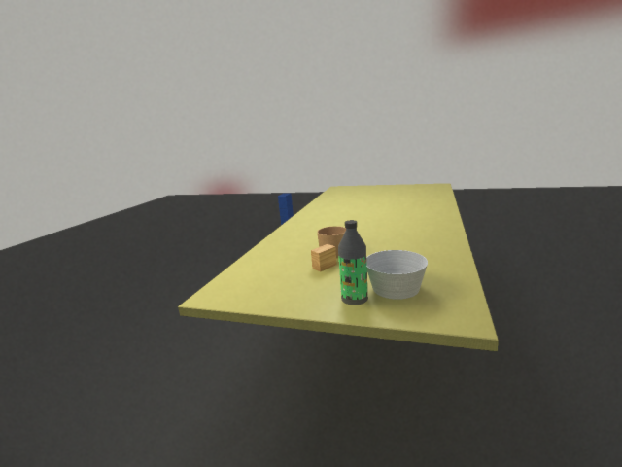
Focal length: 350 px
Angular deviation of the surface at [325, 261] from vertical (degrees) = 0 deg
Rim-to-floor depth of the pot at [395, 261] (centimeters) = 7.6 cm
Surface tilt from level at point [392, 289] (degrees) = 76 deg
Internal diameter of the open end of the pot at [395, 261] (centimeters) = 15.8 cm
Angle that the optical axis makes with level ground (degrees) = 18 deg
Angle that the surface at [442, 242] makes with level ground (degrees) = 0 deg
